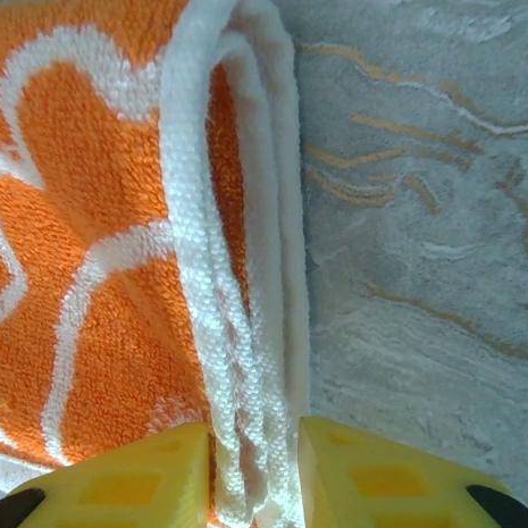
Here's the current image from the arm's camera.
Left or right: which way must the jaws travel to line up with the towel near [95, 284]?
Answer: Left.
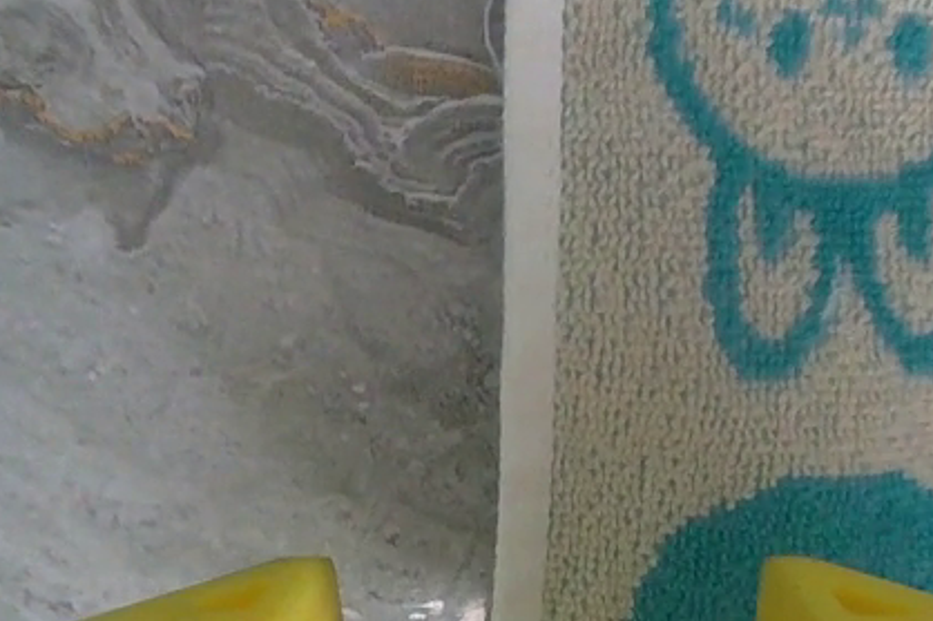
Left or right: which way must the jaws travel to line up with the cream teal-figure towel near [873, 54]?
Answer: Right.
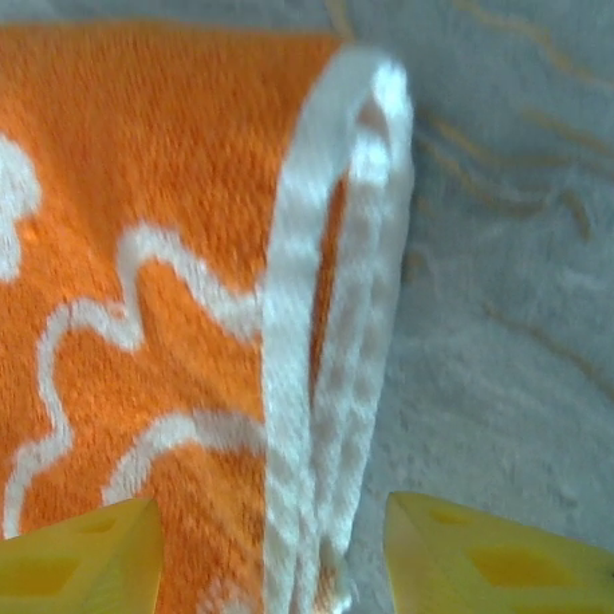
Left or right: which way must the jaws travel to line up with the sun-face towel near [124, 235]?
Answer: Left.
